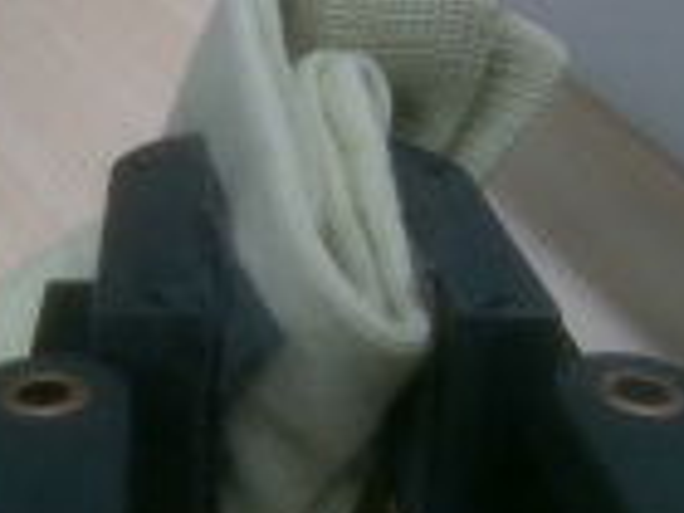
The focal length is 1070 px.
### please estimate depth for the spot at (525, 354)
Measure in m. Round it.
0.08 meters

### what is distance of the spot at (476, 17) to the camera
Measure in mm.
105 millimeters

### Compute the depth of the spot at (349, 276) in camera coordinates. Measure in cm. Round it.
8 centimeters

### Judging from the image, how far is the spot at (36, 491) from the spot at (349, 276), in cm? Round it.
3 centimeters

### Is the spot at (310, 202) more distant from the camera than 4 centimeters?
Yep

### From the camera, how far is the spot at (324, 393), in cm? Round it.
8 centimeters

